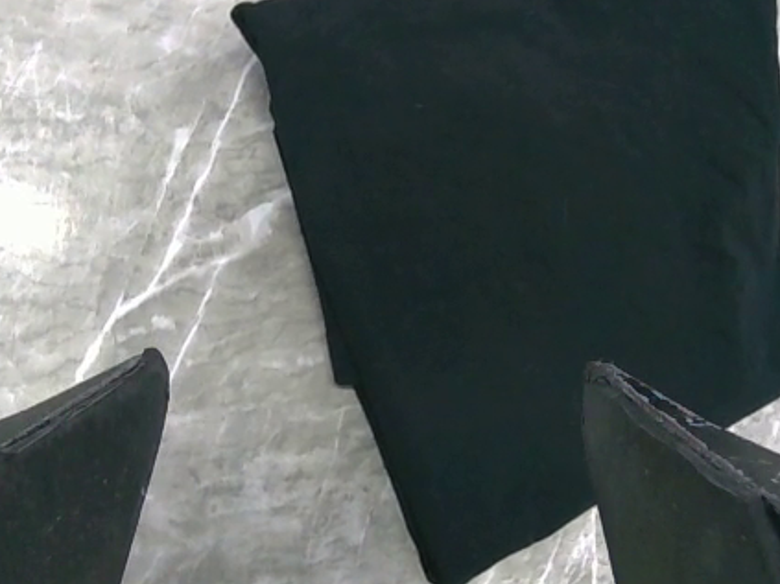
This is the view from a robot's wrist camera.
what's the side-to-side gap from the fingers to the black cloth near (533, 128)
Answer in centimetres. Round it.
Roughly 7 cm right for the black cloth near (533, 128).
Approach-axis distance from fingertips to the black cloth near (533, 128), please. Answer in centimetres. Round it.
Roughly 20 cm ahead of the tips.
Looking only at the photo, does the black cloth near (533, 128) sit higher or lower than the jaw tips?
The black cloth near (533, 128) is higher in the photo.
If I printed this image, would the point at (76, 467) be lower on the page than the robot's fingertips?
Yes.
